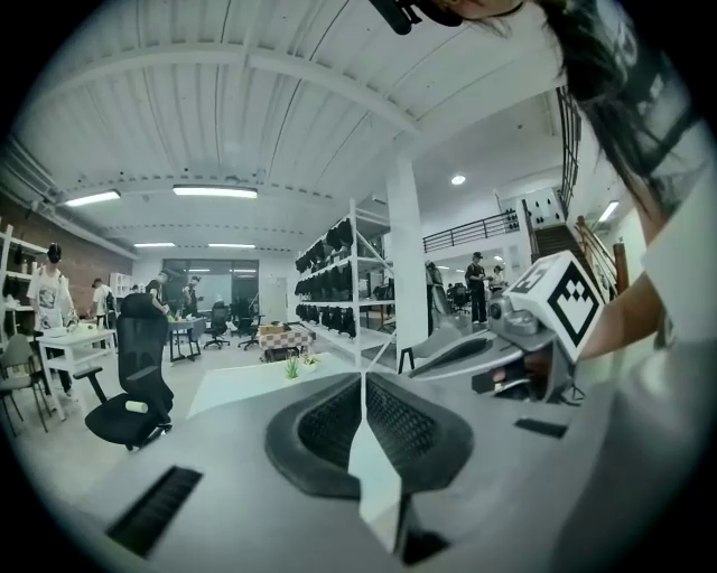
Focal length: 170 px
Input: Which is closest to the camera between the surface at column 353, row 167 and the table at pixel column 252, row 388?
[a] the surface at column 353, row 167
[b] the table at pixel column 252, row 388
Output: [b]
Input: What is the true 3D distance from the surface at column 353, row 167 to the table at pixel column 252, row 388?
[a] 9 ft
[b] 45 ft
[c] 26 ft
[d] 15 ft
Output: [a]
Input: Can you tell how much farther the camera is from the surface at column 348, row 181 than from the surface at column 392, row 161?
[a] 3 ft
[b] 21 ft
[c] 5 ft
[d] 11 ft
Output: [a]
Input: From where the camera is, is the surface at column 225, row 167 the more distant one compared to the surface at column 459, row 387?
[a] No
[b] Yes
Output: [b]
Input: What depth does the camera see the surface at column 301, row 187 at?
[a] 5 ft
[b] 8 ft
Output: [b]
